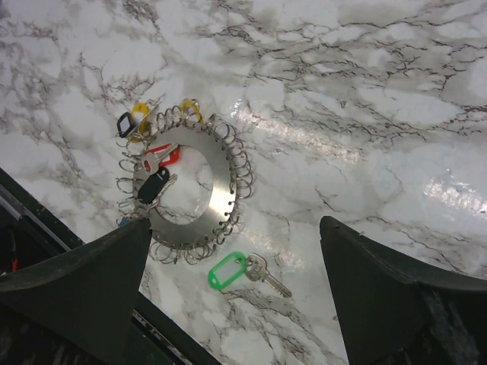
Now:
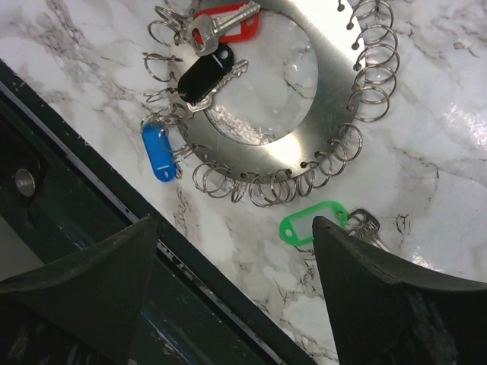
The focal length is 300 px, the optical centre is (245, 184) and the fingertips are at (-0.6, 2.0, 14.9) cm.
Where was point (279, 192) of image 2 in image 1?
[203, 252]
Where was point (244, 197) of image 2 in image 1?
[183, 260]
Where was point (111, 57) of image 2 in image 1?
[100, 183]
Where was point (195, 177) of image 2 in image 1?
[150, 251]
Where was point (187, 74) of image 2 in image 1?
[143, 186]
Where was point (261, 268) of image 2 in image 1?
[201, 314]
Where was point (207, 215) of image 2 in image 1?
[162, 279]
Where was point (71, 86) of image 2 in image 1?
[74, 205]
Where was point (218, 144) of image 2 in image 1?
[165, 227]
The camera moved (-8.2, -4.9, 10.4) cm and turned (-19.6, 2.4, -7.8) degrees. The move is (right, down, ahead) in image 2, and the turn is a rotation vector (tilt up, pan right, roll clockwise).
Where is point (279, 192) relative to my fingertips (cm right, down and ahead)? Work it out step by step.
Same point in image 1: (203, 252)
Lens distortion: small
With the camera's turn undone = (203, 252) rotated by (19.6, -2.4, 7.8) degrees = (189, 141)
Shift in x = 189 - 279 = -90 px
Pixels from centre = 189 - 245 = -56 px
Depth = (focal length × move right - pixels from centre × move ahead) / shift = (300 × (-8.2) - (-56) × 10.4) / (-90) = (-2460 - (-582.4)) / (-90) = -1877.6 / (-90) = 20.9 cm
Right of the camera = (x - centre x) × depth / focal length = (279 - 245) × 20.9 / 300 = 2.4 cm
Down from the camera = (y - centre y) × depth / focal length = (192 - 184) × 20.9 / 300 = 0.6 cm
Offset = (right, down, depth) - fingertips = (2.4, 0.6, 20.9) - (-0.6, 2.0, 14.9) = (3.0, -1.4, 6.0) cm
Between the fingers? no
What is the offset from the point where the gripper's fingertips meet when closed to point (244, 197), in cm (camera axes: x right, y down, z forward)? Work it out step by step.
Same point in image 1: (183, 260)
Lens distortion: small
With the camera's turn undone = (183, 260) rotated by (19.6, -2.4, 7.8) degrees = (169, 146)
Shift in x = 169 - 244 = -75 px
Pixels from centre = 169 - 245 = -76 px
Depth = (focal length × move right - pixels from centre × move ahead) / shift = (300 × (-8.2) - (-76) × 10.4) / (-75) = (-2460 - (-790.4)) / (-75) = -1669.6 / (-75) = 22.3 cm
Right of the camera = (x - centre x) × depth / focal length = (244 - 245) × 22.3 / 300 = -0.1 cm
Down from the camera = (y - centre y) × depth / focal length = (197 - 184) × 22.3 / 300 = 1.0 cm
Offset = (right, down, depth) - fingertips = (-0.1, 1.0, 22.3) - (-0.6, 2.0, 14.9) = (0.5, -1.0, 7.4) cm
Between the fingers? no
